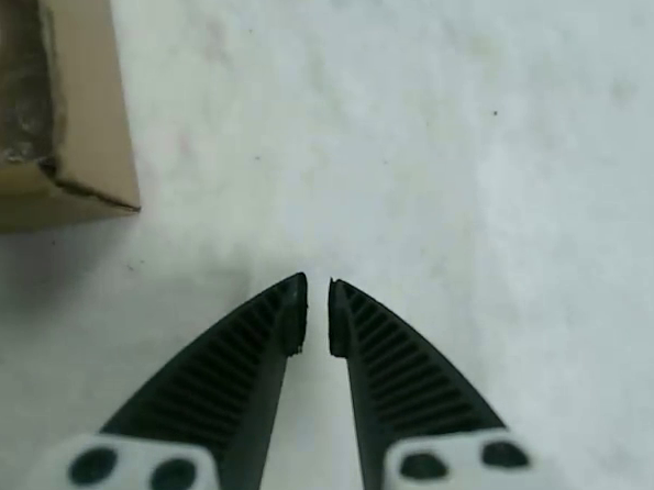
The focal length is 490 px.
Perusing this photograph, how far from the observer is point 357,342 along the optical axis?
108mm

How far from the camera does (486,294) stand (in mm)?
152

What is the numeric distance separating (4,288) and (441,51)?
14.9 centimetres

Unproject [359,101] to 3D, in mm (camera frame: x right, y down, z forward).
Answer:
(10, -45, 156)

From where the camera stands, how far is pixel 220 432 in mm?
91

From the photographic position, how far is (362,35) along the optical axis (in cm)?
15.8

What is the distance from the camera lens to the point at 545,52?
0.160 m

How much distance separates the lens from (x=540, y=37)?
0.526 feet

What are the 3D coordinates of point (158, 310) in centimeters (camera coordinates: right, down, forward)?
(-4.9, 1.9, 14.7)

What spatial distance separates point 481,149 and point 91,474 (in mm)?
134

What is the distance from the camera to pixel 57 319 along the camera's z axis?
144mm

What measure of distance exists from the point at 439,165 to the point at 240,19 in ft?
0.254

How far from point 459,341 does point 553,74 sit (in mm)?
92

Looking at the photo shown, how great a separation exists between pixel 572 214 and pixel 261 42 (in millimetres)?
112

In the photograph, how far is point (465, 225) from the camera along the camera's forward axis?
0.154 meters

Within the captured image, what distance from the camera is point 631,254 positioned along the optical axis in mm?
156

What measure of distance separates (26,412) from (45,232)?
50 mm

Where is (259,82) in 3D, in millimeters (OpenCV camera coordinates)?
(-21, -50, 155)
